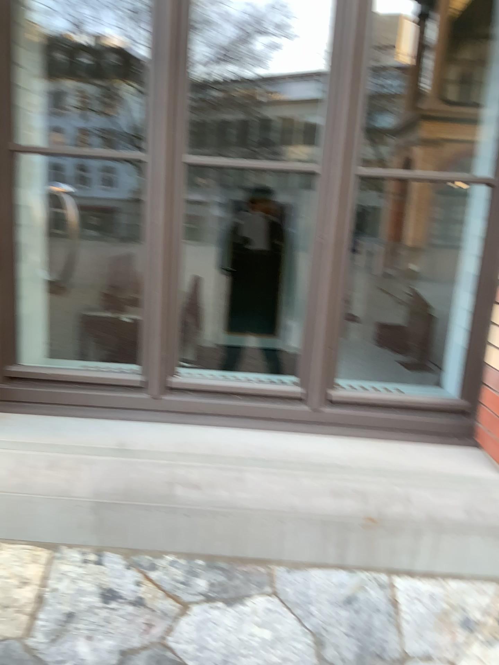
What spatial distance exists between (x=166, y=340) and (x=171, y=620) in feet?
2.98

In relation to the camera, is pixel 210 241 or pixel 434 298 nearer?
pixel 210 241

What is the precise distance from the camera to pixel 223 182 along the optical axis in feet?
6.11

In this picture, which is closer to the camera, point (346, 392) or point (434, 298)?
point (346, 392)

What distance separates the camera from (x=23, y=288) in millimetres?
1926

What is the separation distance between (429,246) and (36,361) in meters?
2.97

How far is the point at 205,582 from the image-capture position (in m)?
1.74

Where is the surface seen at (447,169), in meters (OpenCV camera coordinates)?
(1.47, -1.16, 4.06)

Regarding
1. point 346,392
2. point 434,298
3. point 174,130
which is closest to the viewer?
point 174,130

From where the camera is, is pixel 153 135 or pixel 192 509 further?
pixel 153 135

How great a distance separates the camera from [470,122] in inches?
161

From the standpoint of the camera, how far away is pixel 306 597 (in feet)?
5.66

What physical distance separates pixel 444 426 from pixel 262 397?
669 millimetres

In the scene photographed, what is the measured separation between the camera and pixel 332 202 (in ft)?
5.93

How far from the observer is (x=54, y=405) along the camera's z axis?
6.34 ft

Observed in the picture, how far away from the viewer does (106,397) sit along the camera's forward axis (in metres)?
1.96

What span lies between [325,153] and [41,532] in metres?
1.49

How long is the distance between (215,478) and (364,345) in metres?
2.51

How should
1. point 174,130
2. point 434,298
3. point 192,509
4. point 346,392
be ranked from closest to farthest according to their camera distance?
point 192,509
point 174,130
point 346,392
point 434,298

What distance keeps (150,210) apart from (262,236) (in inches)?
15.2

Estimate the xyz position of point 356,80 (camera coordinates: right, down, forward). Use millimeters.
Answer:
(350, -797, 1789)

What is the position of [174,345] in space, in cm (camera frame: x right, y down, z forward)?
(-26, 7, 194)

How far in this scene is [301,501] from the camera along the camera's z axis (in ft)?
5.52
